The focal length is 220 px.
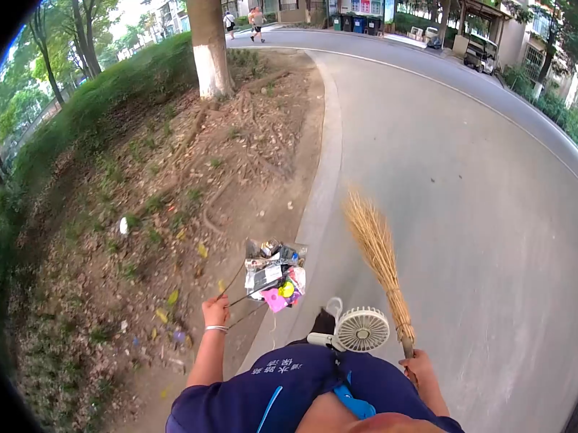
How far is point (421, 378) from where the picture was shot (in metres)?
0.390

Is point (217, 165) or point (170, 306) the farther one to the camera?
point (217, 165)

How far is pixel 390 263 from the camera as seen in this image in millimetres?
820

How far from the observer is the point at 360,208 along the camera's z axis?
1067 mm

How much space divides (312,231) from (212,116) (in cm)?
189.4

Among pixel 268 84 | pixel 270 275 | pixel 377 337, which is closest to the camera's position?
pixel 377 337

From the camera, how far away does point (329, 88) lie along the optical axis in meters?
2.846

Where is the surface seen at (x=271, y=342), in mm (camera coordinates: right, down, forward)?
(-121, 751, 1178)

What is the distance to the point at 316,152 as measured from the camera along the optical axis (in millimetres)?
2163

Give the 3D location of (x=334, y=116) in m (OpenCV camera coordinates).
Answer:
(0.535, -1.212, 2.459)

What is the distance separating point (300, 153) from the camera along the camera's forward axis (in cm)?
212.5

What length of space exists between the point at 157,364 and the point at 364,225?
1594 mm

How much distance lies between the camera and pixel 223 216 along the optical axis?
1.747 metres

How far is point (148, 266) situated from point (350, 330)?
1.579 m

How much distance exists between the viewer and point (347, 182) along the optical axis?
185.6 centimetres

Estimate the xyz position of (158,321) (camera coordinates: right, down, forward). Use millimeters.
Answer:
(-919, 720, 1228)

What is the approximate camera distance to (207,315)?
476mm

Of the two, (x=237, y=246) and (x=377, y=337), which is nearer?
(x=377, y=337)

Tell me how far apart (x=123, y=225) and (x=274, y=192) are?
1358mm

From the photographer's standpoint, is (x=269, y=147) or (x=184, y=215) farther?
(x=269, y=147)

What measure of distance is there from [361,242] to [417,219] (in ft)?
3.056

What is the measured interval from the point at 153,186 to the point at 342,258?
174.5cm

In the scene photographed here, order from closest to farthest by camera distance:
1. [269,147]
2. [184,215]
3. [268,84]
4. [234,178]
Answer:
[184,215] < [234,178] < [269,147] < [268,84]
